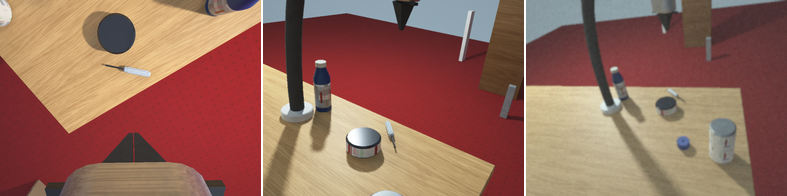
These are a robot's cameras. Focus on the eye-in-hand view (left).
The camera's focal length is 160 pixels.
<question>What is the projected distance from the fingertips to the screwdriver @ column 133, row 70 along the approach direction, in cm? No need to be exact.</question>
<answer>26 centimetres.</answer>
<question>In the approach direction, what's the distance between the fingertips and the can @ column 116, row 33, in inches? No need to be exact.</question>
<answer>Estimated 10 inches.</answer>
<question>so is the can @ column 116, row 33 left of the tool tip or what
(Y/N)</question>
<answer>Y.</answer>
